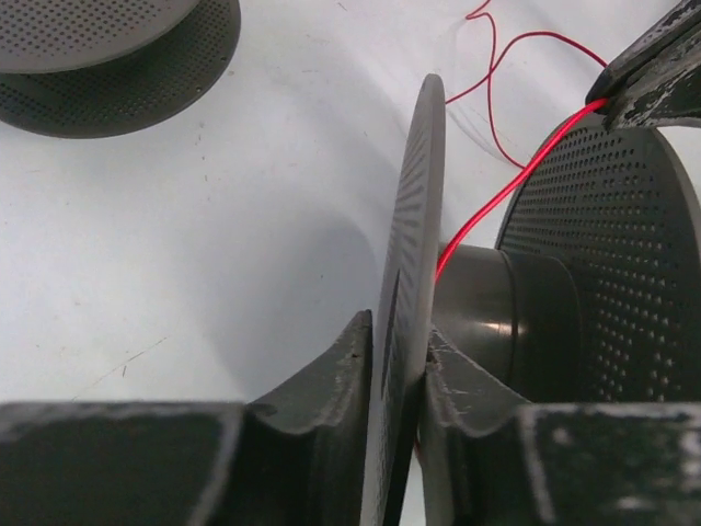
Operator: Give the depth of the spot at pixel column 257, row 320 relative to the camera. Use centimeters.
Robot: 29.3cm or so.
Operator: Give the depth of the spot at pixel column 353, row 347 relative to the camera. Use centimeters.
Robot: 10.9cm or so.
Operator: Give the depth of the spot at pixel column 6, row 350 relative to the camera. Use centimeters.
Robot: 28.5cm or so.
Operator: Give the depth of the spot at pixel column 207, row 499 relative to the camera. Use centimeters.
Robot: 3.1cm or so.
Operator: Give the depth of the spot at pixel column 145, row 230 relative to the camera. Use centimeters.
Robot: 31.0cm or so.
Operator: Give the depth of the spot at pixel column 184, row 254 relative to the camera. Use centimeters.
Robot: 30.5cm or so.
